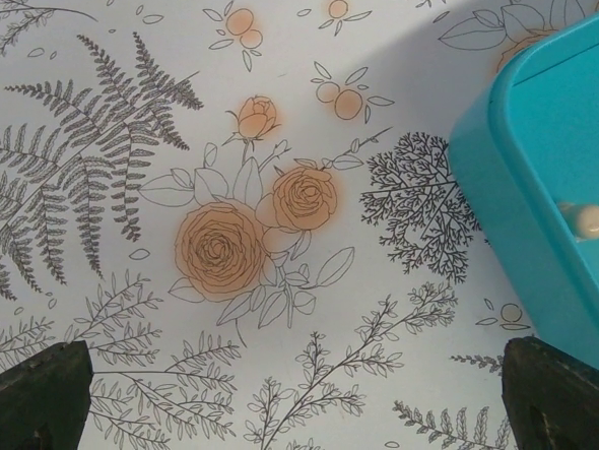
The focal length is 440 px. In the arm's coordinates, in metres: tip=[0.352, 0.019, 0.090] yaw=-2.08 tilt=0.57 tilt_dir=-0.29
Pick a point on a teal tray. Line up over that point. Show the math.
Teal tray: pixel (587, 129)
Going straight down, the gripper lands at: (323, 314)
Offset right in the picture: about 0.101 m
Offset up in the picture: about 0.069 m
Picture right, in the arm's axes = (cos(yaw), sin(yaw)) = (cos(-2.08), sin(-2.08)) = (-0.487, -0.873)
Picture up, in the arm's axes = (-sin(yaw), cos(yaw)) = (0.873, -0.487)
Move = offset right * picture right + offset up * picture up = 0.101 * (-0.487, -0.873) + 0.069 * (0.873, -0.487) = (0.011, -0.122) m
New position = tip + move = (0.352, 0.019) + (0.011, -0.122) = (0.363, -0.103) m
Length of the move = sqrt(0.011^2 + (-0.122)^2) = 0.122 m
Lined up already (within 0.02 m)? 0.122 >= 0.02, so no
